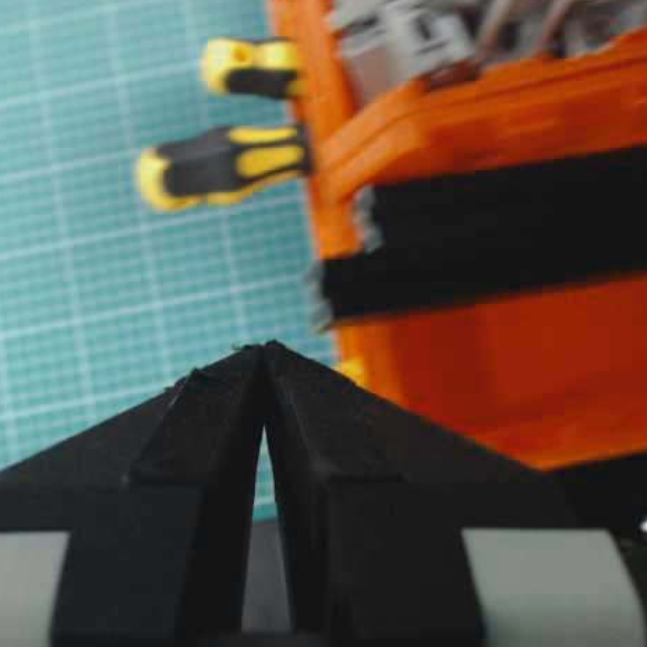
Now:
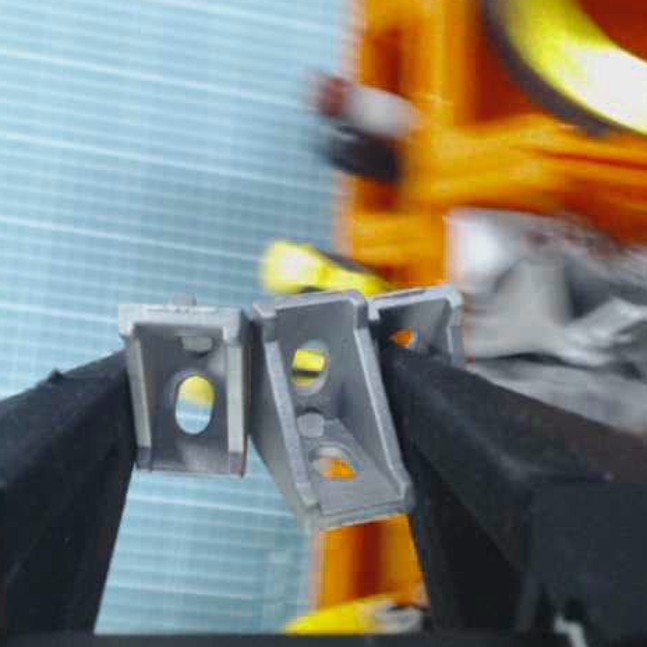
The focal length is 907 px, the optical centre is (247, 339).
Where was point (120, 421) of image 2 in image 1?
on the gripper
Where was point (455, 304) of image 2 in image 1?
moved
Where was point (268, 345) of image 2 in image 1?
moved
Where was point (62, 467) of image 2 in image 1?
on the gripper
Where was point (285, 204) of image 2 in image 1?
hidden
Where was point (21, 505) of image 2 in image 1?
on the gripper
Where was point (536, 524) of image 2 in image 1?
on the gripper
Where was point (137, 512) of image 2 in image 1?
hidden
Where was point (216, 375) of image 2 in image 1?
moved
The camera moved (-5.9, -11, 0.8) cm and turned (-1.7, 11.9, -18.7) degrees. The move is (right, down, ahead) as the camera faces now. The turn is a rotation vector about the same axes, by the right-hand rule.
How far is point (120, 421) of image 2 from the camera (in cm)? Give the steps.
Match in image 1: it moves with the camera, so can't triangulate
Depth ≈ 13.4 cm
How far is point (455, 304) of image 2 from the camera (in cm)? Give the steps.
Match in image 1: it moved, so can't triangulate
Depth ≈ 13.9 cm
